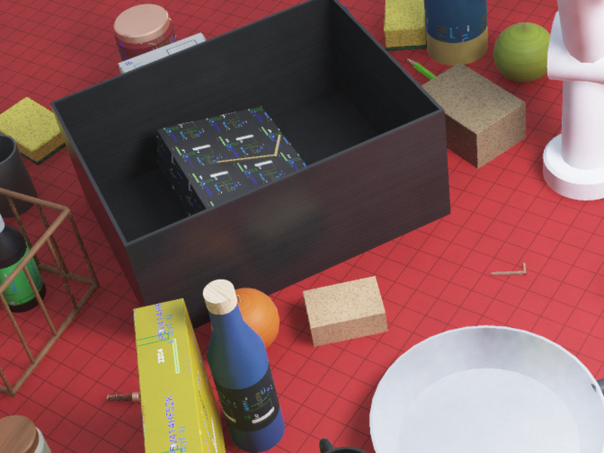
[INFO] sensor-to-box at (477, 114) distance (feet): 4.8
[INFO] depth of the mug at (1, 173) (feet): 4.9
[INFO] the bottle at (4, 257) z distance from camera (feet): 4.4
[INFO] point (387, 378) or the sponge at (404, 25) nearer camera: point (387, 378)
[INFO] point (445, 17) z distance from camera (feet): 5.2
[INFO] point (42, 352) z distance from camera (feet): 4.4
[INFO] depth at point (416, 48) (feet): 5.5
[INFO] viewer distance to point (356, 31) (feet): 4.8
